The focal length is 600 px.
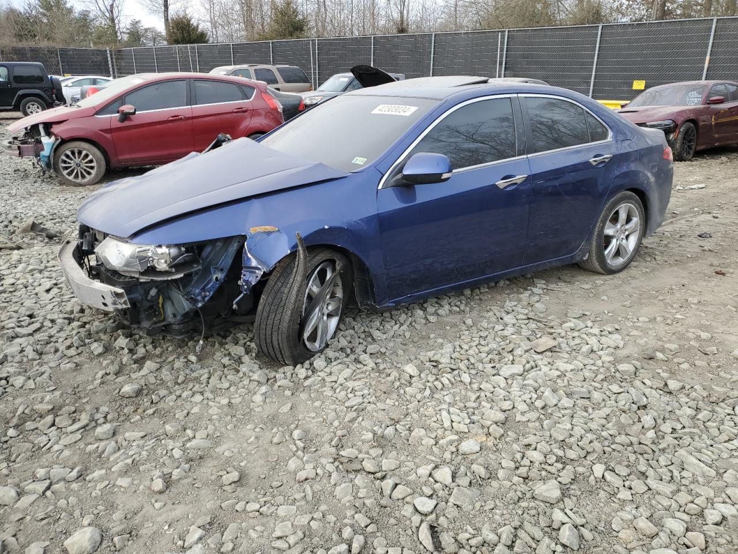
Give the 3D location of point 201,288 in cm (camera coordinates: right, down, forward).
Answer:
(-91, 6, 327)

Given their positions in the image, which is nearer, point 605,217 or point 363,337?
point 363,337

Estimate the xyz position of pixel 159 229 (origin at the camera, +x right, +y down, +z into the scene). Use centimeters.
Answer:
(-111, -25, 319)

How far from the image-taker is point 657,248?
6.00 metres

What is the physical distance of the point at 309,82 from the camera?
19.2 meters

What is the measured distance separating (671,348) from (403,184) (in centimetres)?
206

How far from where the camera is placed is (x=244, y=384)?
3.47 metres

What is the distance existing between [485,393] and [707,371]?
1425 millimetres

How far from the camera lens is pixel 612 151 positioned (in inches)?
190

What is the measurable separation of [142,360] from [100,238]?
0.79 meters

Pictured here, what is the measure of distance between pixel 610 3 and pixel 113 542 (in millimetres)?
30800

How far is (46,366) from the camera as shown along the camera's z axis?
362 centimetres

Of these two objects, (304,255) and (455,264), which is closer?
(304,255)

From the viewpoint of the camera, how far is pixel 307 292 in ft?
11.6

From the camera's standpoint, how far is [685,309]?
4.54 meters

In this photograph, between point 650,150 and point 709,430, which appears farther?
point 650,150

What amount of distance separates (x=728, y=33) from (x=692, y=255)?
41.5 feet

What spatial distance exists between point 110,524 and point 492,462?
5.51ft

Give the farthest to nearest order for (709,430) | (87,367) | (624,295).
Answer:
(624,295), (87,367), (709,430)

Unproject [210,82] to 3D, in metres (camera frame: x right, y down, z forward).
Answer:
(-2.52, -3.10, 9.52)

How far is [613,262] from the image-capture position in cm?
521

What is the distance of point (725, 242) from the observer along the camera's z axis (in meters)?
6.20

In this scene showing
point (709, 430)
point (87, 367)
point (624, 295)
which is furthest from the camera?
point (624, 295)
